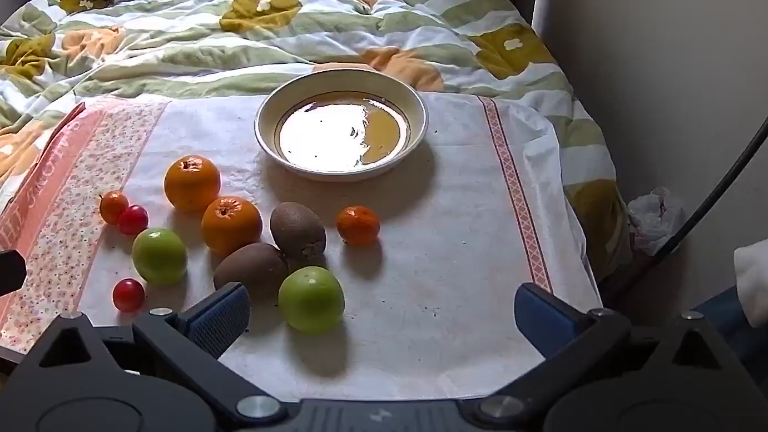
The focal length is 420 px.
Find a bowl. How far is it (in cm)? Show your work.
Pixel: (401, 101)
Edges: (255, 132), (427, 117)
Apparent size = sqrt((427 - 255)**2 + (132 - 117)**2) = 173 px
Real size ~ 19.5 cm
Depth = focal length * real size / apparent size = 420 * 19.5 / 173 = 47.3 cm
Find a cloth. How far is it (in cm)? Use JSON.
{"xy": [476, 214], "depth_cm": 41.4}
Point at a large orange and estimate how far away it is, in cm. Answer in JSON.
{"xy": [192, 184], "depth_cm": 38.3}
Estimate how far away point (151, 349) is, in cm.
7.1
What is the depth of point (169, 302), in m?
0.337
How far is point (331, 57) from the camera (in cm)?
94.3
